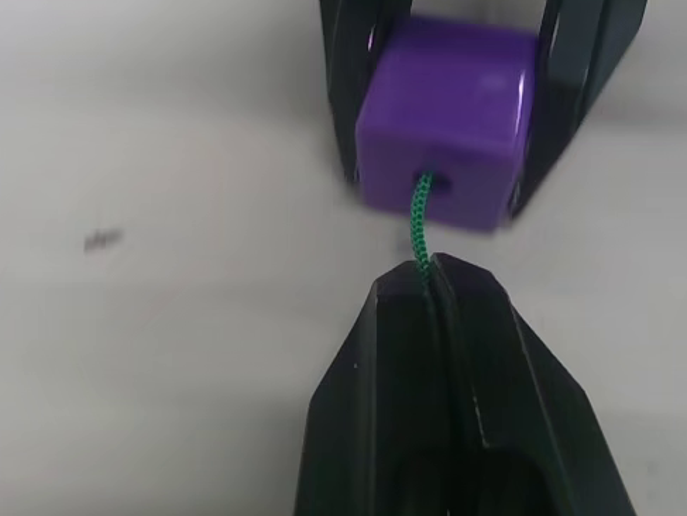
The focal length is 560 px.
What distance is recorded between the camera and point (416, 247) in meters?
0.105

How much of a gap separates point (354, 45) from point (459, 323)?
0.190 feet

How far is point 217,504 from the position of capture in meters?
0.094

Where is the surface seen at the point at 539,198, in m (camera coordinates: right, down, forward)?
(0.043, -0.013, 0.119)

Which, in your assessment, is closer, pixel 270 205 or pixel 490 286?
pixel 490 286

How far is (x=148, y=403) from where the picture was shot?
102mm

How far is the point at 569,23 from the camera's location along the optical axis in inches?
3.71

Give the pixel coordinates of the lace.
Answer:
(418, 219)

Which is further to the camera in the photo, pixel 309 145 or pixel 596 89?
pixel 309 145

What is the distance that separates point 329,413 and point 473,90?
0.207ft

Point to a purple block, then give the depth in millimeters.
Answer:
(449, 123), 95 millimeters

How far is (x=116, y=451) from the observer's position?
99 millimetres

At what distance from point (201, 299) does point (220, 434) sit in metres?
0.027

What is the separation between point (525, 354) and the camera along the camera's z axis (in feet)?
0.216

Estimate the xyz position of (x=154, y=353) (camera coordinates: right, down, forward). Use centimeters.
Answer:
(-3.5, 1.8, 10.7)

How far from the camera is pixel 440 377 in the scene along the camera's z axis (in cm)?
6.7

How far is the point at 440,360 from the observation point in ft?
0.227

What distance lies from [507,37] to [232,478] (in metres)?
0.093

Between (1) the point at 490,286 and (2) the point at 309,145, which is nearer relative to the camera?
(1) the point at 490,286
